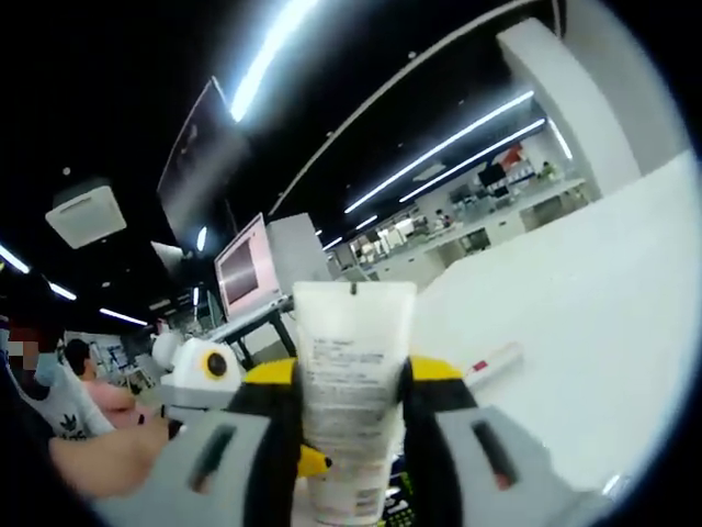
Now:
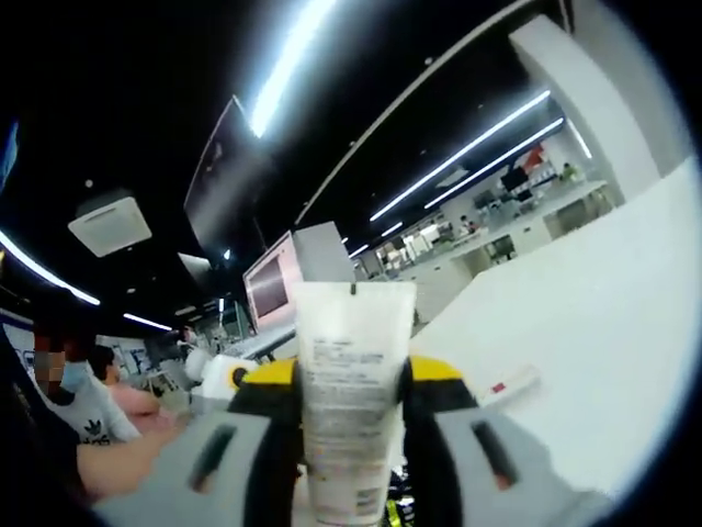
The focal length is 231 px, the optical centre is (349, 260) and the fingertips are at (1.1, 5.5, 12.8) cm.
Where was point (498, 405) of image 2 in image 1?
[482, 388]
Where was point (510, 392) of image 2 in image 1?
[492, 370]
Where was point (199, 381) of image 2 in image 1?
[169, 369]
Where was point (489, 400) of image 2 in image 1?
[472, 380]
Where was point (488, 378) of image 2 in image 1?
[467, 358]
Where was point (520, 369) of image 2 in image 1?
[502, 347]
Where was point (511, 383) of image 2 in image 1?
[493, 361]
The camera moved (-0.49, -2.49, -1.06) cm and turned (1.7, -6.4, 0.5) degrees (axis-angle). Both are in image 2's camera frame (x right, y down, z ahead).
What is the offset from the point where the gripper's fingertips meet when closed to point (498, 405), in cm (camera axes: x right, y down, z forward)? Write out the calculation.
Match in image 1: (482, 388)
Lens distortion: too large to triangulate
Estimated depth ~ 17.8 cm
Right of the camera ~ 16.6 cm
Down from the camera ~ 16.2 cm
From the fingertips = (right, down, depth) - fingertips = (16.6, 16.2, 17.8) - (1.1, 5.5, 12.8) = (15.5, 10.7, 5.0) cm
Between the fingers? no
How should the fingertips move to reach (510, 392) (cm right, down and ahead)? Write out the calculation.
Match in image 1: (492, 370)
Lens distortion: too large to triangulate
Estimated depth ~ 17.5 cm
Right of the camera ~ 17.6 cm
Down from the camera ~ 14.5 cm
From the fingertips = (right, down, depth) - fingertips = (17.6, 14.5, 17.5) - (1.1, 5.5, 12.8) = (16.5, 9.0, 4.7) cm
Between the fingers? no
